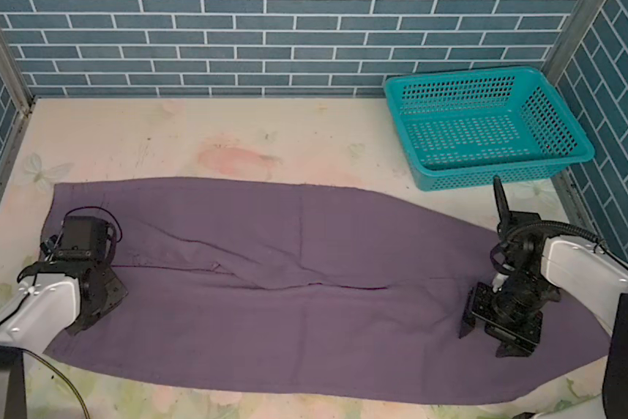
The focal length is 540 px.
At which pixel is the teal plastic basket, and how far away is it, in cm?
(453, 128), 119.0 cm
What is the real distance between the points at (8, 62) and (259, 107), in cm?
55.3
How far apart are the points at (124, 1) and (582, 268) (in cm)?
89.3
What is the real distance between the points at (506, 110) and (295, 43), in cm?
49.7
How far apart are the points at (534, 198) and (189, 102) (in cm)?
75.9
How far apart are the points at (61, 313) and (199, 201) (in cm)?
47.3
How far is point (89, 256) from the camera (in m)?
0.72
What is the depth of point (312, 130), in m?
1.18
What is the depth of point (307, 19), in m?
1.10
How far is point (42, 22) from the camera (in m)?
1.11
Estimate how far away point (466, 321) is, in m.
0.81
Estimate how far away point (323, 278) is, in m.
0.94
